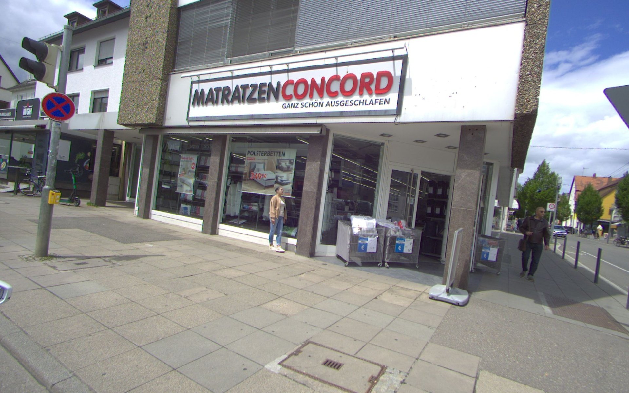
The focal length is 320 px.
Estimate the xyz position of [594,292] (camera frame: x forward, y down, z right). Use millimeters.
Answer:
(7498, 1938, 6461)

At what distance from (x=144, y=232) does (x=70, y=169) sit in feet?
30.2

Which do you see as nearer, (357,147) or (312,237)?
(312,237)

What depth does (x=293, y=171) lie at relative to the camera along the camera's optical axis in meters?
8.13

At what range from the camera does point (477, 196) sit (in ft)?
18.5

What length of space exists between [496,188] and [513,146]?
86.2 inches

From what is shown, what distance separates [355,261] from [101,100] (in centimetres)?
1793

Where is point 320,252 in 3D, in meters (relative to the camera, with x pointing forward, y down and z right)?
(7.55, 1.06, 0.11)

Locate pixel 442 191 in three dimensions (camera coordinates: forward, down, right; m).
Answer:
(9.25, -0.38, 3.62)

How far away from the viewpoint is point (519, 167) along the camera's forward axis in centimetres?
903

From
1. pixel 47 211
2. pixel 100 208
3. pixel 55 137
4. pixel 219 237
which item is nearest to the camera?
pixel 219 237

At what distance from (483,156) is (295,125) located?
3.97m

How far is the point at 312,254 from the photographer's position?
7401 mm

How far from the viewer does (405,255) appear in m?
7.60

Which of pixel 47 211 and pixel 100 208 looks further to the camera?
pixel 100 208

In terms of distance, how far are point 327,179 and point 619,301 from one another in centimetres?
675

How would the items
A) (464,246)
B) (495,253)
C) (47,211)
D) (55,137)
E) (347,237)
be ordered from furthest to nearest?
(55,137)
(47,211)
(495,253)
(347,237)
(464,246)

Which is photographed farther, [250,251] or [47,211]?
[47,211]

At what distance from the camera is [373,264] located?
7247 millimetres

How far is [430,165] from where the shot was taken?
817 cm

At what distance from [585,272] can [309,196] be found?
33.0 ft

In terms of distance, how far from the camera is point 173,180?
1202 cm

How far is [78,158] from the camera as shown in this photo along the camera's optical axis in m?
14.6
